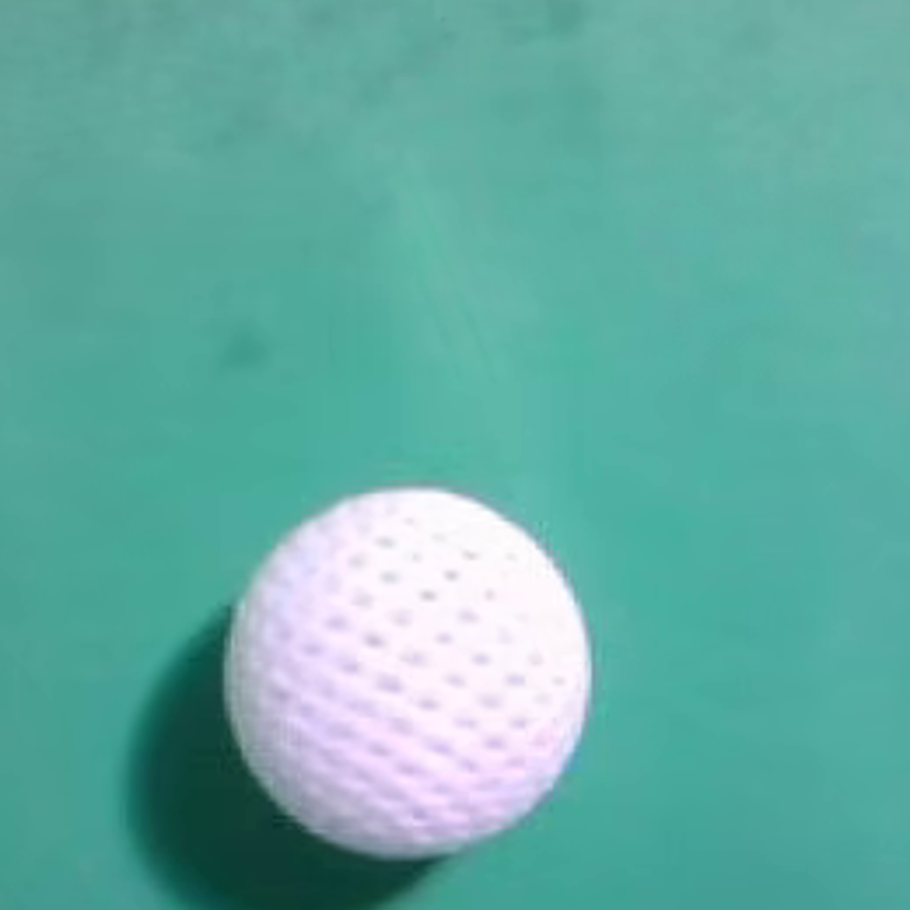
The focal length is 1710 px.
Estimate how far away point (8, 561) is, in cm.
20.9
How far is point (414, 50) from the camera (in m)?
0.199
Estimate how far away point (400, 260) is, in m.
0.203
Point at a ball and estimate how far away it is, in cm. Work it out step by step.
Location: (407, 652)
Opposite edges: (243, 755), (569, 592)
Apparent size = √((569 - 243)² + (755 - 592)²) = 364 px
Physical size ≈ 3.8 cm
Distance from the camera = focal length × physical size / apparent size = 1710 × 3.8 / 364 = 17.9 cm
